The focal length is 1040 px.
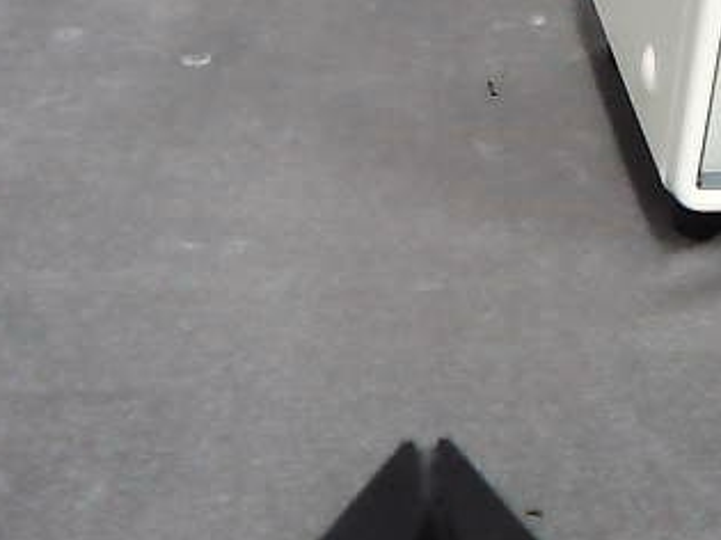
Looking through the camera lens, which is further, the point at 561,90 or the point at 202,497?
the point at 561,90

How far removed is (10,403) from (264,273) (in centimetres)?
9.2

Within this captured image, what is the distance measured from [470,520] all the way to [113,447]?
21.7 centimetres

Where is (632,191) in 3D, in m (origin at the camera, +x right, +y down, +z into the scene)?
(0.105, -0.030, 0.395)

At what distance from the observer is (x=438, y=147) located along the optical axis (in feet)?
1.408

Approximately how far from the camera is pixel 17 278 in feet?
1.204

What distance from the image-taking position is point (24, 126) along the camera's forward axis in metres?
0.459

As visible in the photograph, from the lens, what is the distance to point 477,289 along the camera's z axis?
350 millimetres

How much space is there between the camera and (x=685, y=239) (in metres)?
0.367

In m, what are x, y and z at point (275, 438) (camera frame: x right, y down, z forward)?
(-0.024, 0.047, 0.298)

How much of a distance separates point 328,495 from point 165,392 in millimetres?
65

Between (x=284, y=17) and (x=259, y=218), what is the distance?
193mm

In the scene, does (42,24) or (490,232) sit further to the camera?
(42,24)

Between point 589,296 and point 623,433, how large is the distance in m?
0.063

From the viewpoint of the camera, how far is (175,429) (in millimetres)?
304

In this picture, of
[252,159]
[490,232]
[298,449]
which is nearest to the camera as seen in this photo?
[298,449]

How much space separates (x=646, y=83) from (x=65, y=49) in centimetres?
29.9

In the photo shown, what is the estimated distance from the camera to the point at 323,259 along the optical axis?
36.8 centimetres

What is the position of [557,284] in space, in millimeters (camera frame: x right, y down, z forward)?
(67, 5, 350)

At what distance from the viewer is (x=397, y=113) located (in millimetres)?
456

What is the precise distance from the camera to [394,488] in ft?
0.369

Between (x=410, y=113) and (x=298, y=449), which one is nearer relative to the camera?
(x=298, y=449)

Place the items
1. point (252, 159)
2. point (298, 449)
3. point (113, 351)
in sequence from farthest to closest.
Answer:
1. point (252, 159)
2. point (113, 351)
3. point (298, 449)
